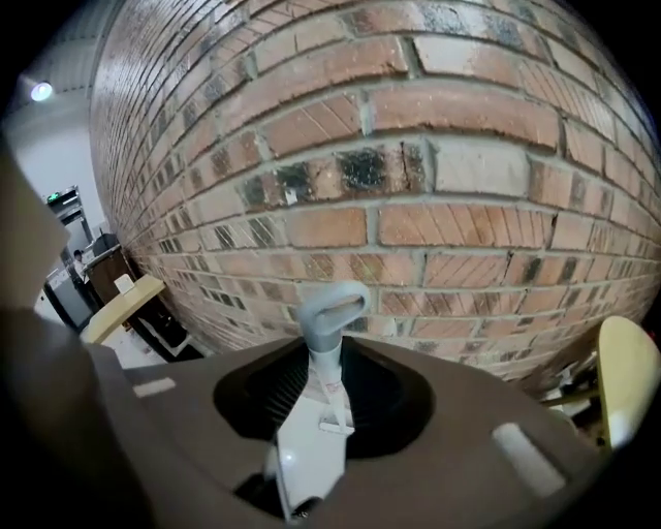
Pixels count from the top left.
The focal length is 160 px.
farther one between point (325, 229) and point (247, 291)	point (247, 291)
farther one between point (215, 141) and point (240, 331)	point (240, 331)
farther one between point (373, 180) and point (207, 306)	point (207, 306)
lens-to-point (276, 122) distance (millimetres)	139
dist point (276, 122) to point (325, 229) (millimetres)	144
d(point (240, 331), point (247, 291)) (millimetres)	269
